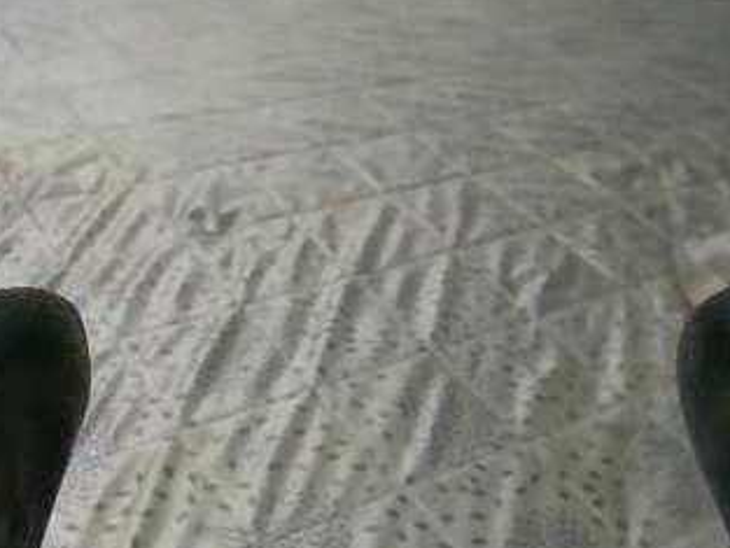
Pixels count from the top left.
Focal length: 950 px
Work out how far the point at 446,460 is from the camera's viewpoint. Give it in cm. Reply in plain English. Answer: Roughly 58.7 centimeters from the viewpoint.
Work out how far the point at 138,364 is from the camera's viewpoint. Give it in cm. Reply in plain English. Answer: Roughly 62.3 centimeters from the viewpoint.
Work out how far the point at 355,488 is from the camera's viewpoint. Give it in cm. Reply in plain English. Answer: Roughly 55.8 centimeters from the viewpoint.
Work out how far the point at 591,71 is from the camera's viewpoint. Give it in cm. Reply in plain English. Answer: Roughly 108.5 centimeters from the viewpoint.
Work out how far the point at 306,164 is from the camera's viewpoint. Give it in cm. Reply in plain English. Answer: Roughly 85.5 centimeters from the viewpoint.
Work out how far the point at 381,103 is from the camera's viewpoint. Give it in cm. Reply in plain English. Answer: Roughly 97.0 centimeters from the viewpoint.
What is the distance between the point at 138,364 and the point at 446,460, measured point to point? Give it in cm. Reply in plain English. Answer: It comes to 21.0 centimeters.
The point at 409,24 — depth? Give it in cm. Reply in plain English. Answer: Maybe 114.5 centimeters.
